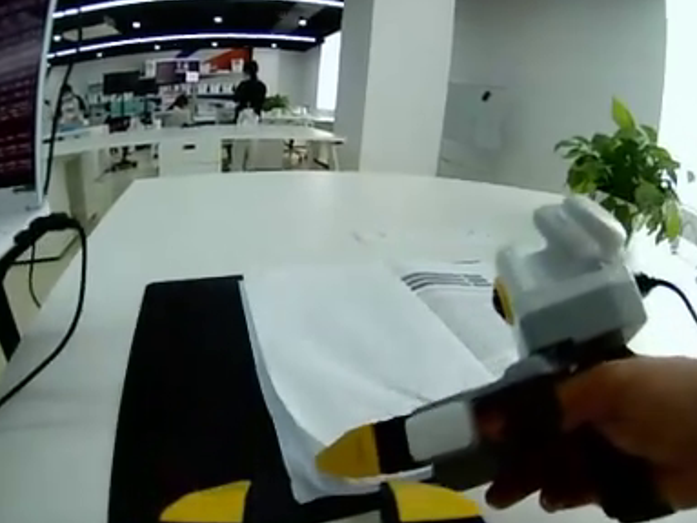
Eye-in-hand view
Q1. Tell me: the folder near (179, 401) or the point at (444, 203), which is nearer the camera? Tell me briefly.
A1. The folder near (179, 401), it seems.

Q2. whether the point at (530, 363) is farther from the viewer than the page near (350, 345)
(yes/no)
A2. no

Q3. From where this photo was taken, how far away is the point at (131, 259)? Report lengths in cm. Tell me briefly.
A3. Looks like 46.7 centimetres.

